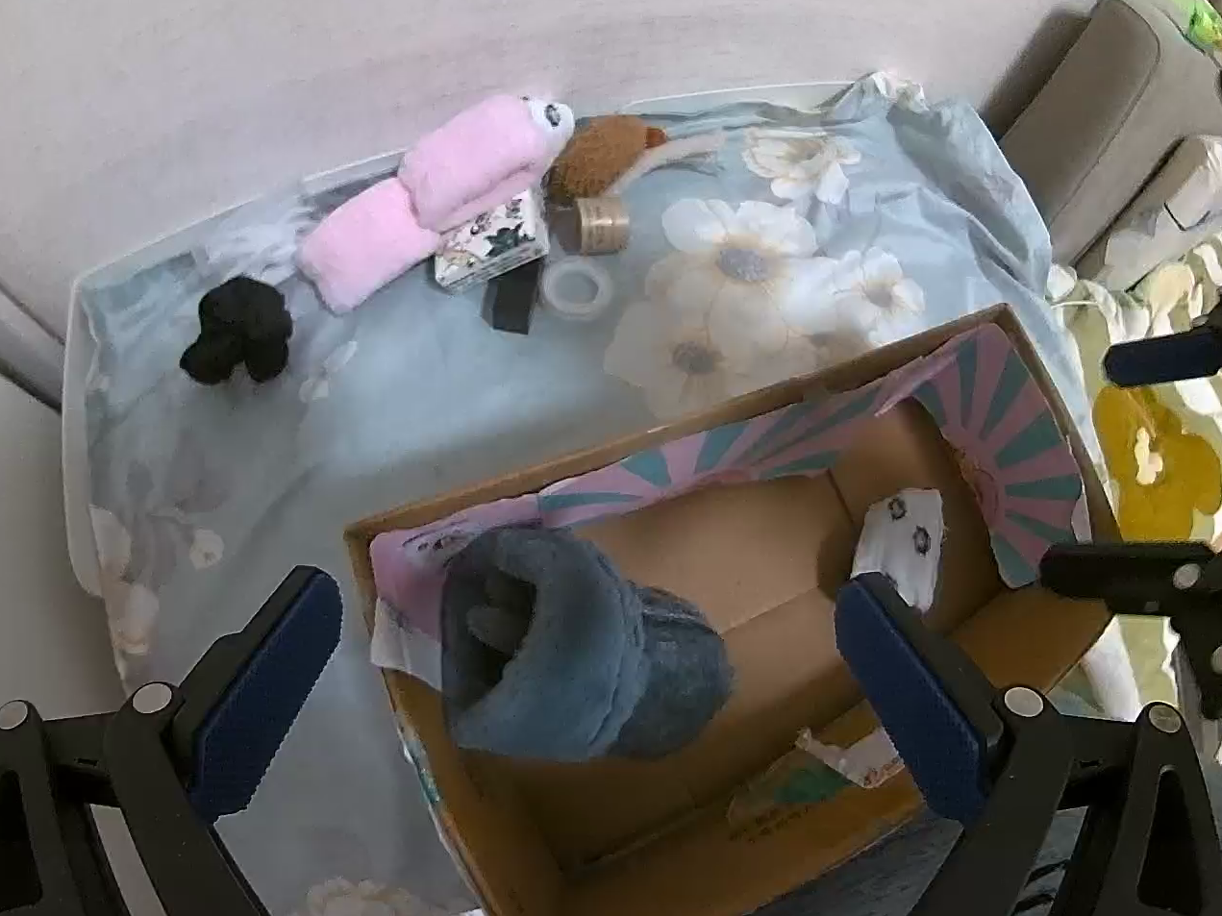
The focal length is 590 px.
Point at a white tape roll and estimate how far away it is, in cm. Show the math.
Position in the image: (565, 280)
Opposite edges: (544, 272), (609, 304)
Apparent span = sqrt((609 - 544)**2 + (304 - 272)**2) = 72 px
Actual span ~ 4.2 cm
Distance from the camera = focal length * actual span / apparent span = 590 * 4.2 / 72 = 34.4 cm
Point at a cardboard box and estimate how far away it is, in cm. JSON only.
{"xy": [597, 866], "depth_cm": 22.9}
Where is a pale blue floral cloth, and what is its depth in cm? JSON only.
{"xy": [854, 224], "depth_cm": 39.4}
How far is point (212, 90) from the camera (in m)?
0.217
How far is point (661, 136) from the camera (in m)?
0.360
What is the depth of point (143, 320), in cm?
29.3
